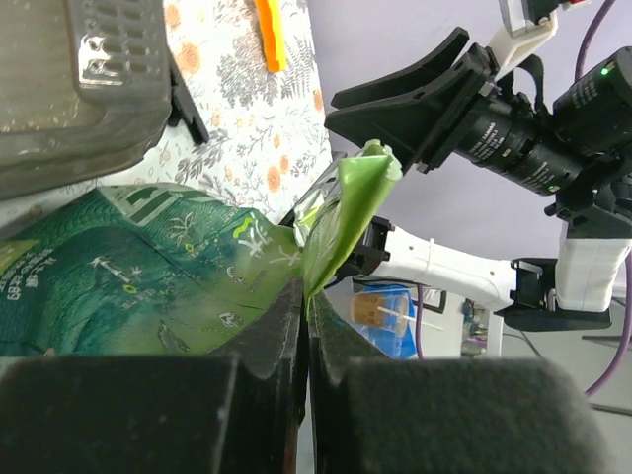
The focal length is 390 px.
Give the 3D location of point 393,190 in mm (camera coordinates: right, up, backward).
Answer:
(180, 107, -820)

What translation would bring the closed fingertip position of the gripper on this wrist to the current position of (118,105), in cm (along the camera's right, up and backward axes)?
(-10.5, 9.4, -6.6)

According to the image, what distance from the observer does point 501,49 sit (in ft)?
0.900

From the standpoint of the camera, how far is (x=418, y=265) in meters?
0.523

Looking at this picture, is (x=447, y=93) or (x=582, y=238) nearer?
(x=447, y=93)

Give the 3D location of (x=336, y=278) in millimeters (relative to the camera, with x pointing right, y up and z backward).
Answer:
(45, -61, -619)

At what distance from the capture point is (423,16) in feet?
2.043

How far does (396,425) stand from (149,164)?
0.362 metres

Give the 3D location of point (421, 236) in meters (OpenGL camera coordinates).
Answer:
(0.252, 0.009, -0.864)

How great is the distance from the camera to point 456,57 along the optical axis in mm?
318

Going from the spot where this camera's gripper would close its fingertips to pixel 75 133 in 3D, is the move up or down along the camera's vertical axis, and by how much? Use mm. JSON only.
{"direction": "up", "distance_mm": 70}

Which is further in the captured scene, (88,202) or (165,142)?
(165,142)

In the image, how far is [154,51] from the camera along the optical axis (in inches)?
9.59

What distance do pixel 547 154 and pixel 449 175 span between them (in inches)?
18.39

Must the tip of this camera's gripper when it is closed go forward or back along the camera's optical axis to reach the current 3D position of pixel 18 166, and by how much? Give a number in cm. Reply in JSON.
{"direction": "forward", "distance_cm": 2.1}

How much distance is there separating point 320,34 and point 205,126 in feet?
1.285

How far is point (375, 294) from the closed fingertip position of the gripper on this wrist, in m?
0.776

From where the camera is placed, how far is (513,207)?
747 millimetres

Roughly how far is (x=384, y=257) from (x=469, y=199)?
0.348m

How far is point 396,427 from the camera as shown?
0.098 ft

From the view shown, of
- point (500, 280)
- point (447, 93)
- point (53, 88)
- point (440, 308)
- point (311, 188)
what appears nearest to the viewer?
point (53, 88)

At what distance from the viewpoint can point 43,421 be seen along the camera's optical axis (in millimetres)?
30

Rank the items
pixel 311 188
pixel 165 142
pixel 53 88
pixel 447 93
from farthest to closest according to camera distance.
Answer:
1. pixel 311 188
2. pixel 165 142
3. pixel 447 93
4. pixel 53 88

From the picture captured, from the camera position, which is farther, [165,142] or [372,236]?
[372,236]

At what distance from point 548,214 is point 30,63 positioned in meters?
0.417

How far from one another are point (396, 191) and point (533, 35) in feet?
1.863

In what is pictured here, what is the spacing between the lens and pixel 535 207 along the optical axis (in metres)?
0.730
